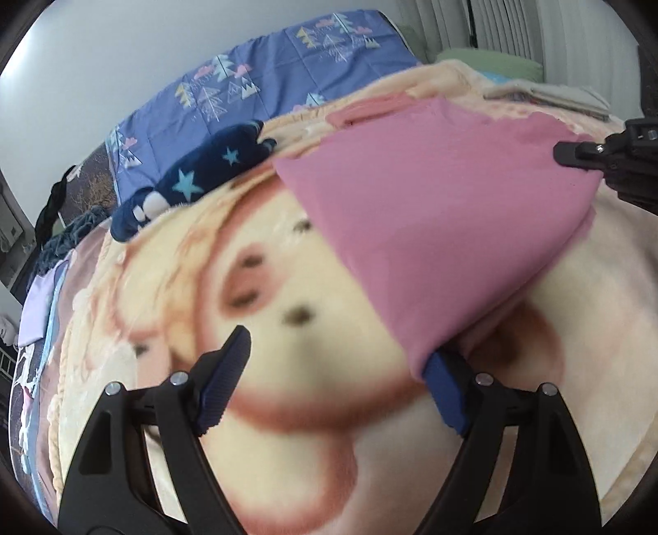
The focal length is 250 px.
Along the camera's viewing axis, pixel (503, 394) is 5.8 centimetres out.
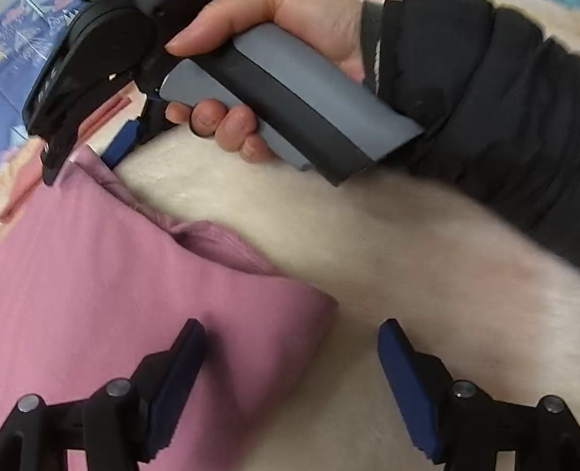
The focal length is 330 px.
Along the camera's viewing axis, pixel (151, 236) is 15.5 centimetres out.
